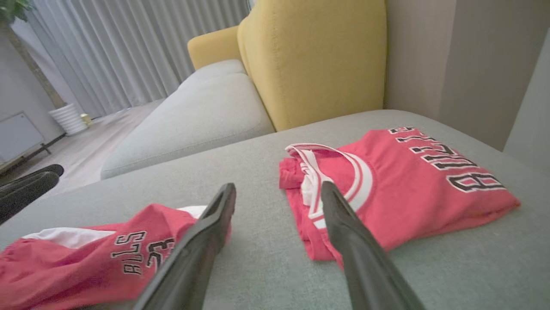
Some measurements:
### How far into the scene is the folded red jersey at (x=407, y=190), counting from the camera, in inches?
8.3

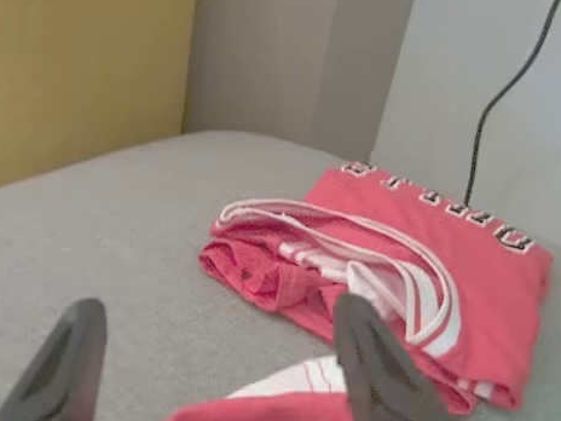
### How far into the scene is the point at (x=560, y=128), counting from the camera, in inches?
31.7

